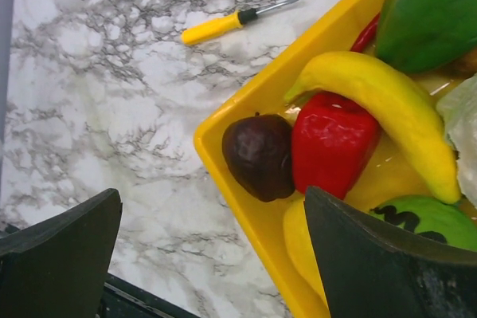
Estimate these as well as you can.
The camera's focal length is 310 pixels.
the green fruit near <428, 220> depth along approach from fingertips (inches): 0.7
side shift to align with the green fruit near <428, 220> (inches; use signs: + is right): 5.7
